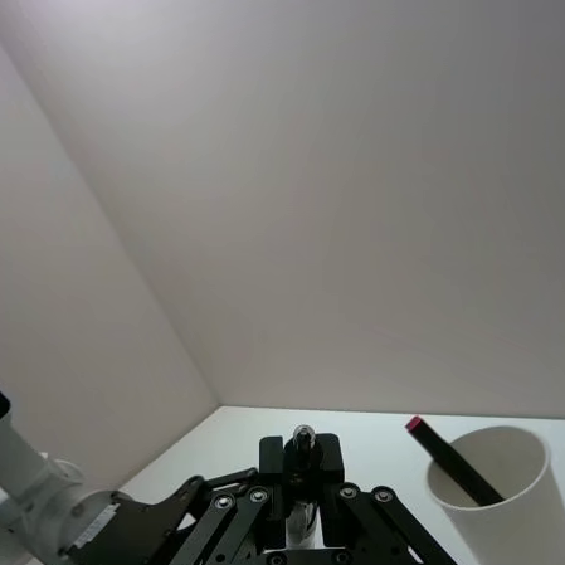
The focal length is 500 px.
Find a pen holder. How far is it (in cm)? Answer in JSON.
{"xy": [520, 537], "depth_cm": 31.1}
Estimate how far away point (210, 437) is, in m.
0.926
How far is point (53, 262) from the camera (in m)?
0.854
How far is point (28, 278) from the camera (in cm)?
82.6
